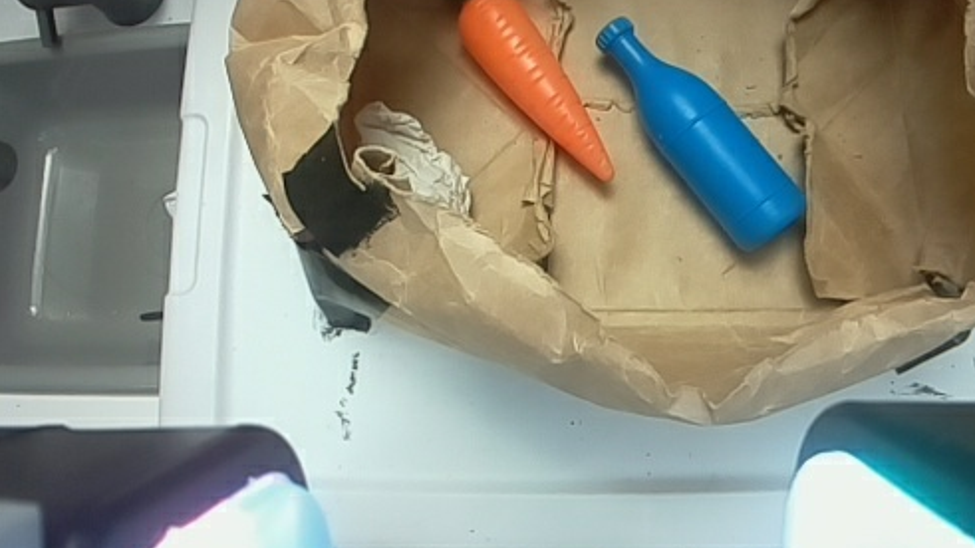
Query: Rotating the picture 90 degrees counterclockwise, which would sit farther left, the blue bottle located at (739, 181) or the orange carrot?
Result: the orange carrot
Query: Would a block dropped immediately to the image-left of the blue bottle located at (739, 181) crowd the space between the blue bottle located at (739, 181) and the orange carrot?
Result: yes
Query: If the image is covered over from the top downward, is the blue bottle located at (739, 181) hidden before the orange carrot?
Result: no
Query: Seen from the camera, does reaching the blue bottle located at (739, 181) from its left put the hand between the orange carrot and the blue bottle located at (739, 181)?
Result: yes
